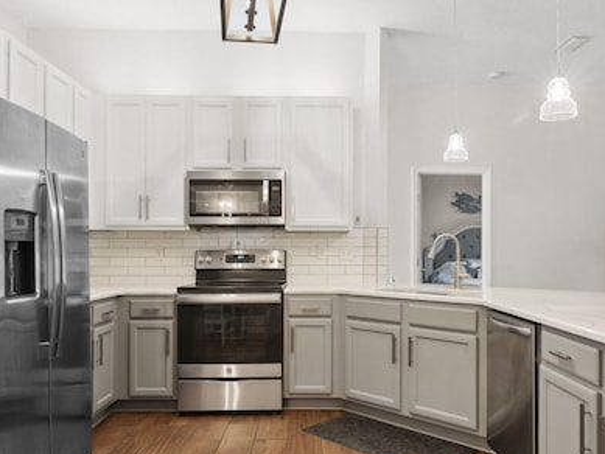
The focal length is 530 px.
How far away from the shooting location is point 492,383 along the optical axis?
2.85m

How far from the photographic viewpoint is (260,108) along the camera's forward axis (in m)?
4.16

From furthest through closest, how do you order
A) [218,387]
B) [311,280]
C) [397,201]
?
[397,201] → [311,280] → [218,387]

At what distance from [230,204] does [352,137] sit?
1.08 m

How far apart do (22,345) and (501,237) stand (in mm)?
4770

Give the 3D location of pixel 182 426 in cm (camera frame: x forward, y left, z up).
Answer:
(349, 79, -133)

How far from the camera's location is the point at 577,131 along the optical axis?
18.7 feet

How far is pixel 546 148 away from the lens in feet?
18.7

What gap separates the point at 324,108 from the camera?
13.6 feet

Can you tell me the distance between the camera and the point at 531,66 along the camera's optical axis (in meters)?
5.08

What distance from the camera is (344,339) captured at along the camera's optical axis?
12.5ft

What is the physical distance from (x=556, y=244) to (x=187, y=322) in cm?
401

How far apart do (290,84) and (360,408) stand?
261cm

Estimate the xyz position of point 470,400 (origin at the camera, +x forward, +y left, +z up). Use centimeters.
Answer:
(300, -98, -101)

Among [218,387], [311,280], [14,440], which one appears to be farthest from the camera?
[311,280]

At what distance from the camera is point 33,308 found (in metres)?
2.22

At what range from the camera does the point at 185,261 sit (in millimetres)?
4393

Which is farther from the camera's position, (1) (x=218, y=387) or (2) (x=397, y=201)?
(2) (x=397, y=201)

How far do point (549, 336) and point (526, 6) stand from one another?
8.80 feet

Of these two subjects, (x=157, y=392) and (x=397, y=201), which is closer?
(x=157, y=392)

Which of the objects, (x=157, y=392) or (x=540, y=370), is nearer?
(x=540, y=370)

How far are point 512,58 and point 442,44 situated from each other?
2.61 ft

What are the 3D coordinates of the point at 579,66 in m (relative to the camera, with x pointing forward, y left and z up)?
(5.05, -2.63, 1.52)
